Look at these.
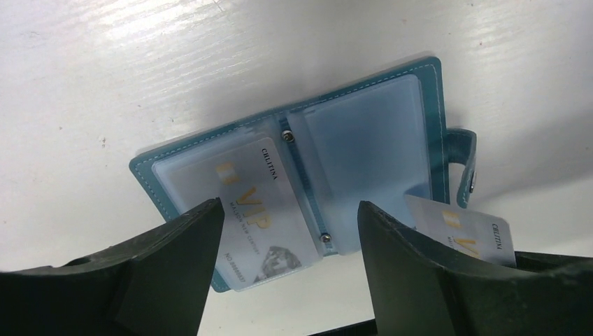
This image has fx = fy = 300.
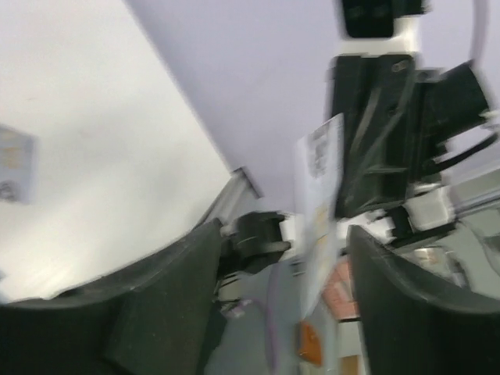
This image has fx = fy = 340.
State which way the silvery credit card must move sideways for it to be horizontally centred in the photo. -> right
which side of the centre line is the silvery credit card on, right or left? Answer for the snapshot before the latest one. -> right
